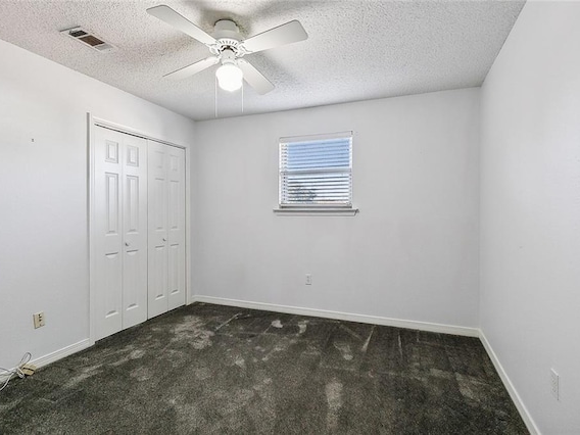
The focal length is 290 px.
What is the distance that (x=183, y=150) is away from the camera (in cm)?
396

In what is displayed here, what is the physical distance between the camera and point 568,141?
1271mm

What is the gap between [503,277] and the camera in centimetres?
211

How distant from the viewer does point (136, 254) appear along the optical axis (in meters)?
3.30

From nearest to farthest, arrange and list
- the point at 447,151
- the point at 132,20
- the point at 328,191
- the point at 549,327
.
the point at 549,327
the point at 132,20
the point at 447,151
the point at 328,191

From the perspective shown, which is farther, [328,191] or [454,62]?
[328,191]

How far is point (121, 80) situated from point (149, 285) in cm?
218

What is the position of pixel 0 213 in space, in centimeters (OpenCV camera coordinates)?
(-209, -3, 219)

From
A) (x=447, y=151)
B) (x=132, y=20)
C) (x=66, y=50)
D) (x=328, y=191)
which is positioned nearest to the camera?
(x=132, y=20)

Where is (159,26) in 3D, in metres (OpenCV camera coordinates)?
(-0.86, -1.27, 1.97)

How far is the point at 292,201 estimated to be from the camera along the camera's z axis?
366 centimetres

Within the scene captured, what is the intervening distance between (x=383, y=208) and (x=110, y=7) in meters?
2.78

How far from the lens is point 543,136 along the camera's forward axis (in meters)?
1.50

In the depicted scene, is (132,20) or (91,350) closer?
(132,20)

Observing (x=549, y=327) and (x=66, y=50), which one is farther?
(x=66, y=50)

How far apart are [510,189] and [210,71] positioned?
2.55m

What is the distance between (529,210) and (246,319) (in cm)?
286

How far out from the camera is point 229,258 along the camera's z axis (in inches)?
155

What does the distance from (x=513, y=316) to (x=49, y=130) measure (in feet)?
12.4

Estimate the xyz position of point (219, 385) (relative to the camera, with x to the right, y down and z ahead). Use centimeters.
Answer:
(-51, 120, 213)

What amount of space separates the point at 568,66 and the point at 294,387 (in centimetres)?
236

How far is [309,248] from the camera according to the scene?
3.53m

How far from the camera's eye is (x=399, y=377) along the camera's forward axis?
219cm
